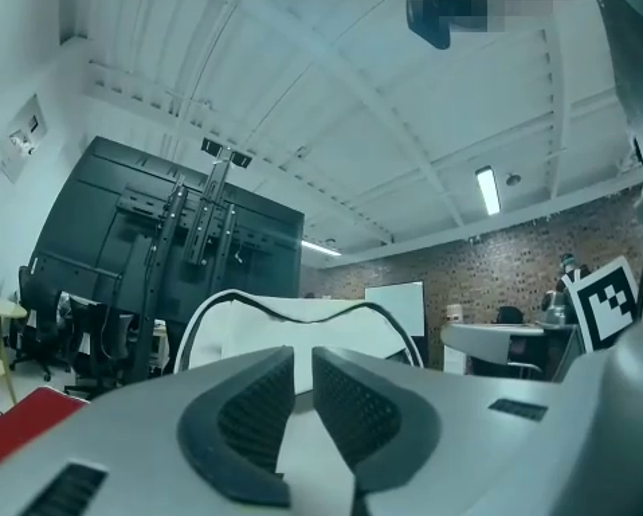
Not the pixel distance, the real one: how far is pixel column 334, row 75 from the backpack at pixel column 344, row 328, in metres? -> The distance is about 2.00m.
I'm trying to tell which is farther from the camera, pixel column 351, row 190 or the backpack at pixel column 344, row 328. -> Pixel column 351, row 190 is farther.
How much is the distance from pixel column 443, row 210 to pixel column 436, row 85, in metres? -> It comes to 2.47m.
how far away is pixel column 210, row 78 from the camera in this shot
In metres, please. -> It's roughly 1.31m from the lens.
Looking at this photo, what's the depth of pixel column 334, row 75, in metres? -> 1.38m or so.
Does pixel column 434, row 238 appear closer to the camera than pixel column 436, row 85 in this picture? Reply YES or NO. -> NO
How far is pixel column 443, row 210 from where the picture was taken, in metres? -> Its depth is about 3.43m.
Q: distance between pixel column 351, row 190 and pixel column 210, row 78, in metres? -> My estimate is 2.37m.
